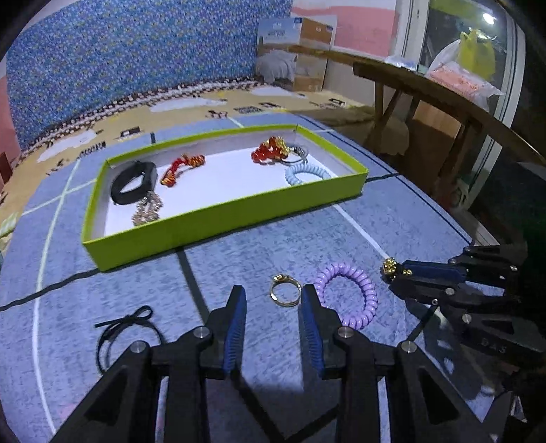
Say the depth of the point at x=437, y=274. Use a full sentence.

The point at x=437, y=274 sits 12.8 centimetres from the camera.

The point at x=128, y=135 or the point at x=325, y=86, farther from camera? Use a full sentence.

Between the point at x=128, y=135 and the point at x=325, y=86, the greater distance from the camera belongs to the point at x=325, y=86.

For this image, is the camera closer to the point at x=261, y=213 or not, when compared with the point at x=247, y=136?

Yes.

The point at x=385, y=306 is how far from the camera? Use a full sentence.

The distance between the lens and the point at x=385, y=306 is 13.7 centimetres.

